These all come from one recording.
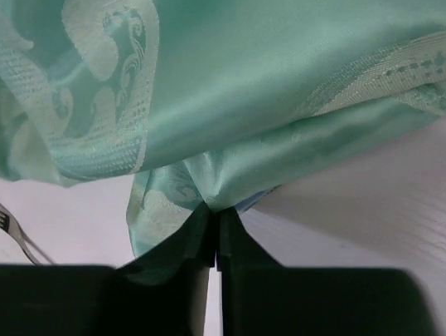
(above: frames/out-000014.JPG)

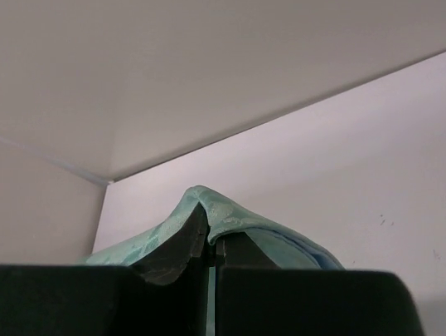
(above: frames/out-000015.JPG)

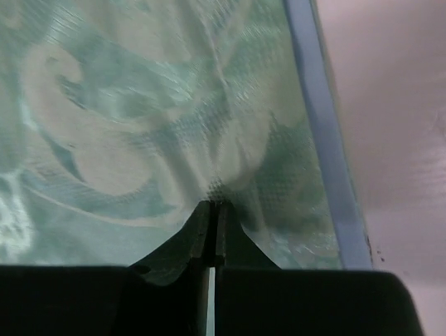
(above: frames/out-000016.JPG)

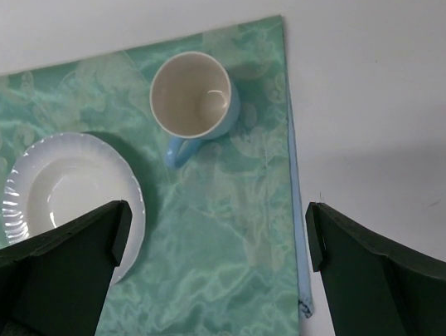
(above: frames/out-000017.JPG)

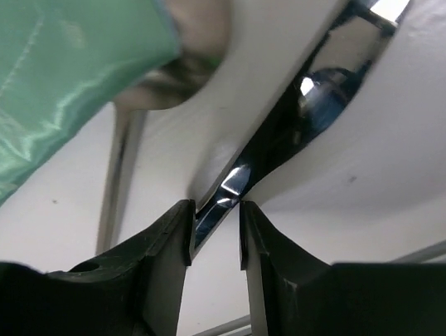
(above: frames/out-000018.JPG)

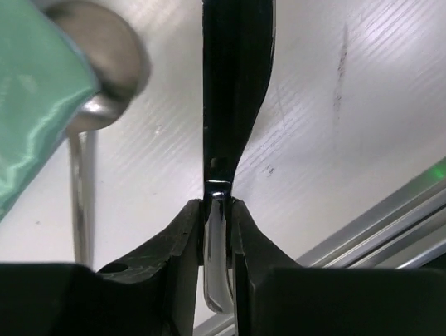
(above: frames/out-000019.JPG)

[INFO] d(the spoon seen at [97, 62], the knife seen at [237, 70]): 6.1 cm
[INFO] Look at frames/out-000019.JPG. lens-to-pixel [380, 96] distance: 14.7 cm
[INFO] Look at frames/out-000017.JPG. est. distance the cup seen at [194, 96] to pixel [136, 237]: 18.5 cm
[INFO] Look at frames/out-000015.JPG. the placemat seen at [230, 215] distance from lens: 12.3 cm
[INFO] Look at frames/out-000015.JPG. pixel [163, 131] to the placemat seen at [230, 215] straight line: 73.3 cm
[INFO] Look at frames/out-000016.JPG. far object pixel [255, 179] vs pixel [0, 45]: pixel [0, 45]
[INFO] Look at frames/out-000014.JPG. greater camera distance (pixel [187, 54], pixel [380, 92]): pixel [187, 54]
